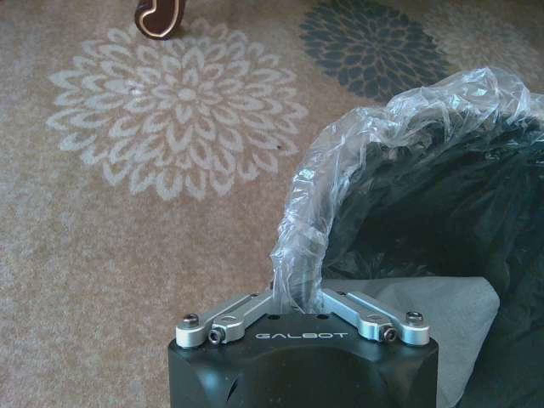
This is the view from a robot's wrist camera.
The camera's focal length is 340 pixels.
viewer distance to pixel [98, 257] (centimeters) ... 46.2
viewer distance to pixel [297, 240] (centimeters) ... 15.7
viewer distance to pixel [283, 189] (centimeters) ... 57.2
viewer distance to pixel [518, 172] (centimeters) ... 21.8
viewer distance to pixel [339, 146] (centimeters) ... 17.0
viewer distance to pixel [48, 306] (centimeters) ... 42.3
